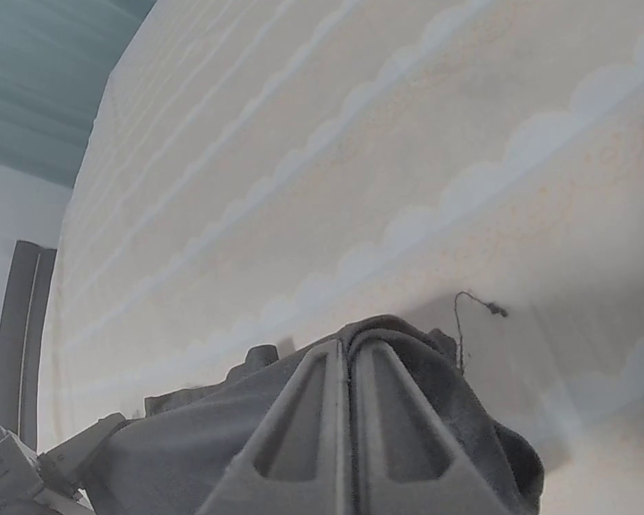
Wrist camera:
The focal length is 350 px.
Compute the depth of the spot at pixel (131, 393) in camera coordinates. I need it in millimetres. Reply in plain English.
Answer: 306 mm, roughly.
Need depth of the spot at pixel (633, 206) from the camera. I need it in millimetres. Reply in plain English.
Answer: It's roughly 82 mm from the lens.
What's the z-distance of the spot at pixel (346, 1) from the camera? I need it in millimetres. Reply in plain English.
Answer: It's about 188 mm away.
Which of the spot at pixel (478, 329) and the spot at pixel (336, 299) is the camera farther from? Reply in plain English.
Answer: The spot at pixel (336, 299) lies farther out.
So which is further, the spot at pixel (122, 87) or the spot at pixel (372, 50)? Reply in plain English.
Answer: The spot at pixel (122, 87) lies farther out.
